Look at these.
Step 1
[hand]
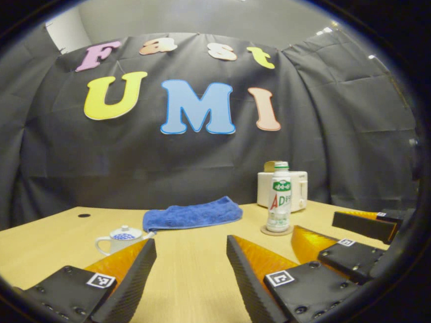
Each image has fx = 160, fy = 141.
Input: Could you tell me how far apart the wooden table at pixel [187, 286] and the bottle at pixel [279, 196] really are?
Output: approximately 0.324 metres
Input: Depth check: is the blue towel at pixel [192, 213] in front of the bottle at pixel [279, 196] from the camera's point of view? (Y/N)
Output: N
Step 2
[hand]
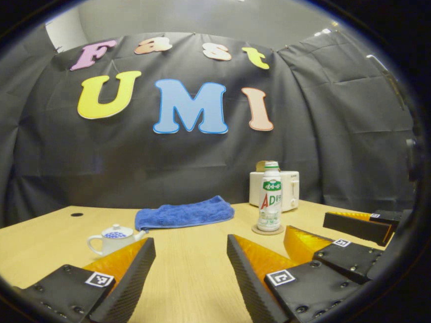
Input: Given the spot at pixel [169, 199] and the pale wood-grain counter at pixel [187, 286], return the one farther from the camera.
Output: the spot at pixel [169, 199]
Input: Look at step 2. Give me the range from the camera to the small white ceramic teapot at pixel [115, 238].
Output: approximately 0.214 metres
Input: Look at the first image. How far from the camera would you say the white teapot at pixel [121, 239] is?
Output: approximately 0.219 metres
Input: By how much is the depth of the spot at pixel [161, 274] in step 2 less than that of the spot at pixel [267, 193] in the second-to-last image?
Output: 0.459 metres
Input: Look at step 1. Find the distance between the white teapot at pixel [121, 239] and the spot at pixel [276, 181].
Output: approximately 0.393 metres
